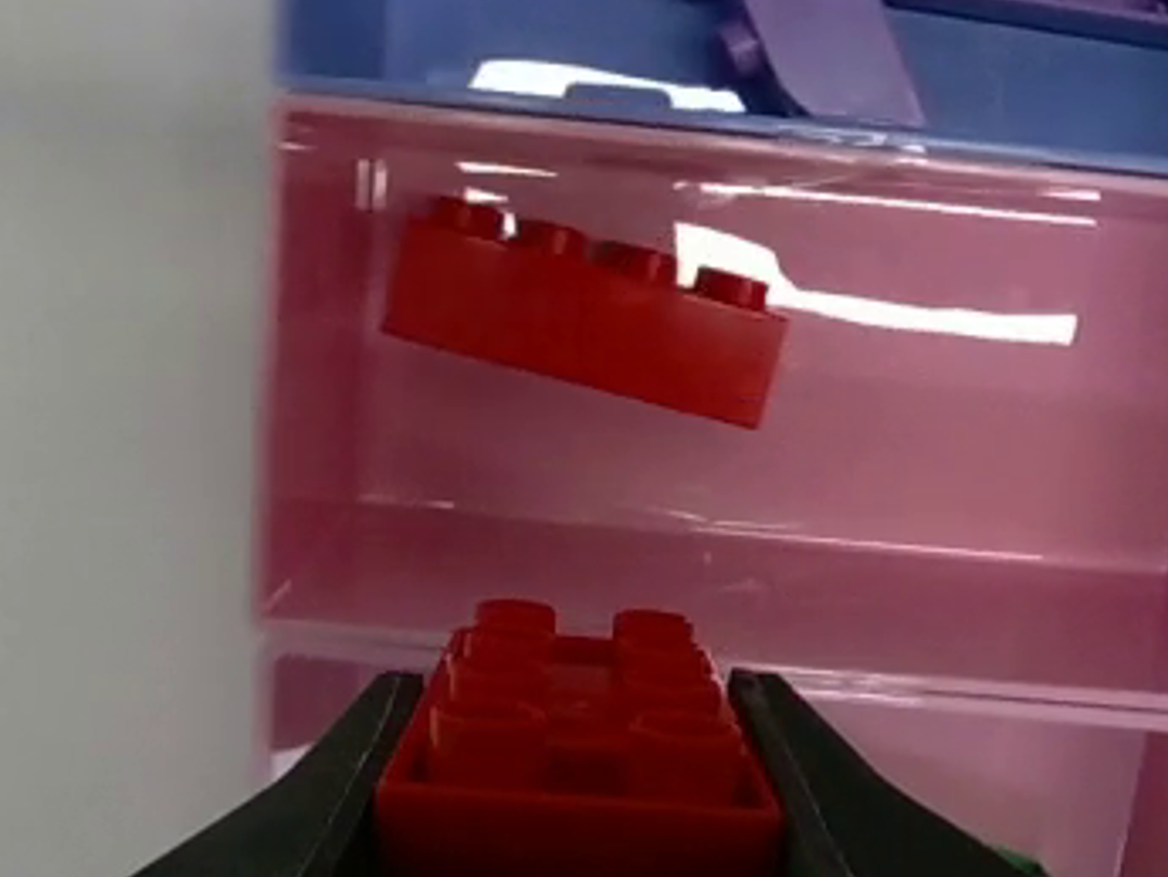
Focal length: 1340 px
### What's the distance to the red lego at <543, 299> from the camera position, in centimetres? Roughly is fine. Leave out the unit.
21

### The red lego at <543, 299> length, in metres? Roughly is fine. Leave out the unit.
0.06

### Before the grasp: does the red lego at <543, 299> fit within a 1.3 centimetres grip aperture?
Nope

